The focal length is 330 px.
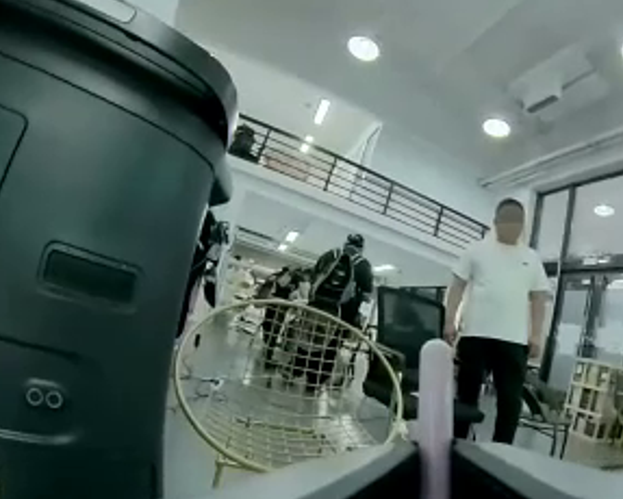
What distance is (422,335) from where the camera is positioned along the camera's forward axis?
68.22 inches

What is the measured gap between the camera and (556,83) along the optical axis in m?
3.614

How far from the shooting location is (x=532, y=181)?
5390 millimetres

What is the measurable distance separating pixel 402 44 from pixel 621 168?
416.4cm

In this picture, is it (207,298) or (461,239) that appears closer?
(207,298)

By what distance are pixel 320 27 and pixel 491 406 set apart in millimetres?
5547

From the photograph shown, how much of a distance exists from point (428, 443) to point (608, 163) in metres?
6.155

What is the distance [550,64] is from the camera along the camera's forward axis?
11.851ft

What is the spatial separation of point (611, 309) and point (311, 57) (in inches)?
252.29

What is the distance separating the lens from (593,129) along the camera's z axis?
391.2 centimetres

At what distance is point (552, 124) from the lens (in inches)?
179.78

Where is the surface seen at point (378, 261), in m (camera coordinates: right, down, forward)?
(1.227, 0.214, 6.069)

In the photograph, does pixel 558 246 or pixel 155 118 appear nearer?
pixel 155 118

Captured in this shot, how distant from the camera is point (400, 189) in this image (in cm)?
599.8

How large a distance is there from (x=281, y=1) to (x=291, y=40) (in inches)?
26.35

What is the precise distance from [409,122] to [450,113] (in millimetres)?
838

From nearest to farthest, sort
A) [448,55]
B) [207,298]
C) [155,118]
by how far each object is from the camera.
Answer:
[155,118] → [207,298] → [448,55]

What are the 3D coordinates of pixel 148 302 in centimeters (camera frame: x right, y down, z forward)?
(-23.2, 6.9, 47.2)

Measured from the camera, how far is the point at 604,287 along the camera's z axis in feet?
12.249

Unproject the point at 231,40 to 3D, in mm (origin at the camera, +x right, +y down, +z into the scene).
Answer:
(-1515, -3450, 5337)

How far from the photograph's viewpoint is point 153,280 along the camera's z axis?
477 mm

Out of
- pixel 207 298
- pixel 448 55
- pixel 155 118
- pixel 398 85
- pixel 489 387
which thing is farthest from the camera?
pixel 398 85

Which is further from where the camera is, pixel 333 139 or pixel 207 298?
pixel 333 139
